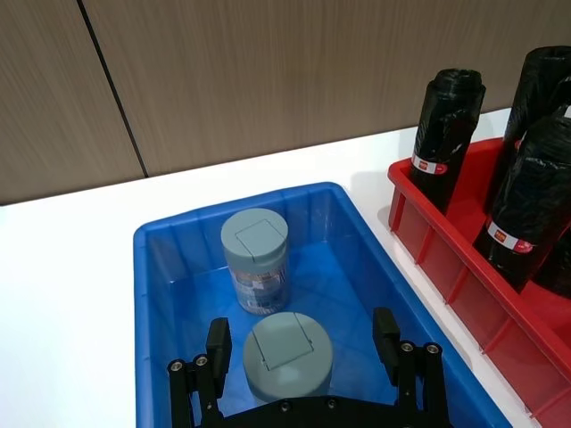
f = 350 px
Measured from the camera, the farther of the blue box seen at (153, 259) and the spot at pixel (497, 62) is the spot at pixel (497, 62).
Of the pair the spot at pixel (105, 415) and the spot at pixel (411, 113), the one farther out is the spot at pixel (411, 113).
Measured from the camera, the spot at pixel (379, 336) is 16 centimeters away.
